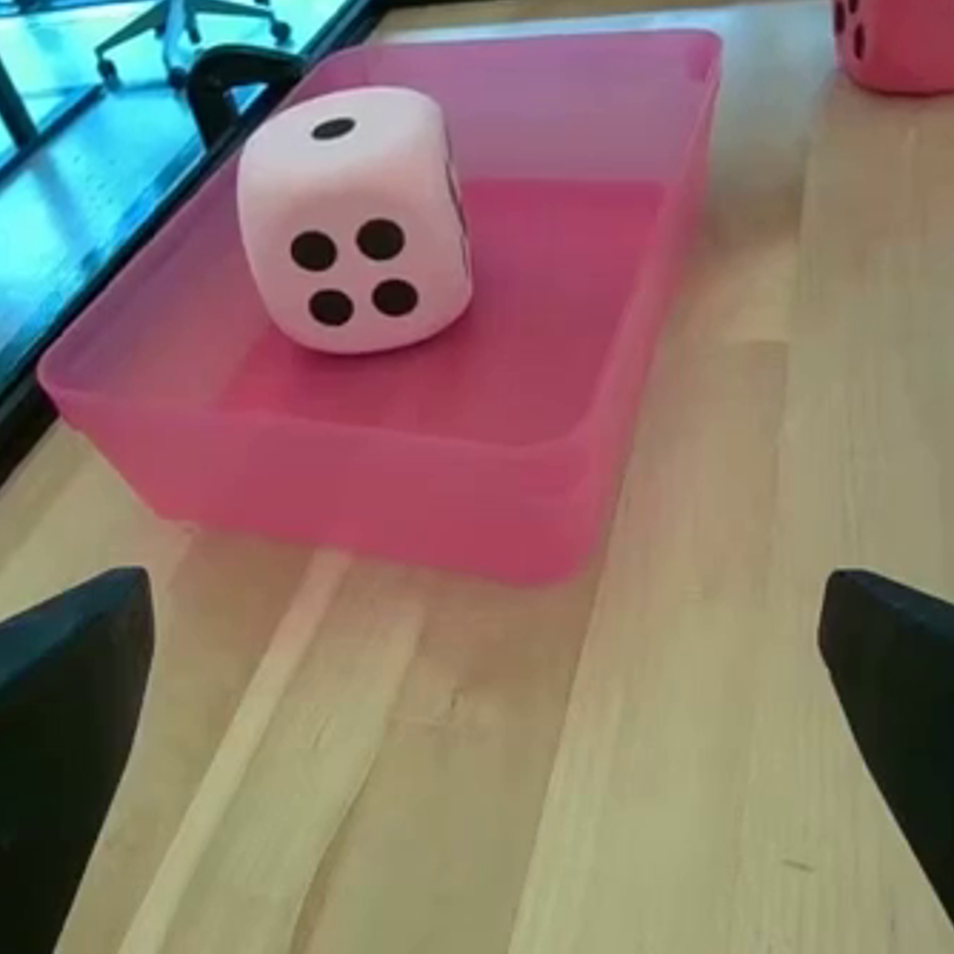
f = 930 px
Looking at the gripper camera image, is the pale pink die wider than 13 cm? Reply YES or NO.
NO
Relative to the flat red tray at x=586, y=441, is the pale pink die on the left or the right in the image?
left
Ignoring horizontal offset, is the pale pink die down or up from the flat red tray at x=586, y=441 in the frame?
up
